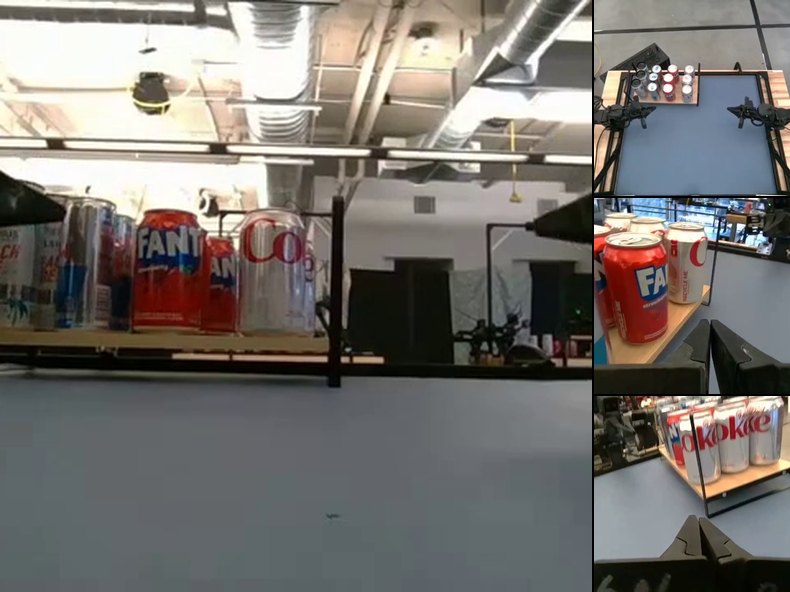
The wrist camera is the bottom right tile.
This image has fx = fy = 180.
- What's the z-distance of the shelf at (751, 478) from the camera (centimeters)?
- about 33.1 cm
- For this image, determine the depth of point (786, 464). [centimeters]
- about 35.3 cm
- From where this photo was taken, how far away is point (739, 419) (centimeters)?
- about 30.6 cm
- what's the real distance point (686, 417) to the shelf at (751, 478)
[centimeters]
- about 16.0 cm
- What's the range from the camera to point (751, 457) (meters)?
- about 0.361 m
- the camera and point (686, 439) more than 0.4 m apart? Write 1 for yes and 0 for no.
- 0
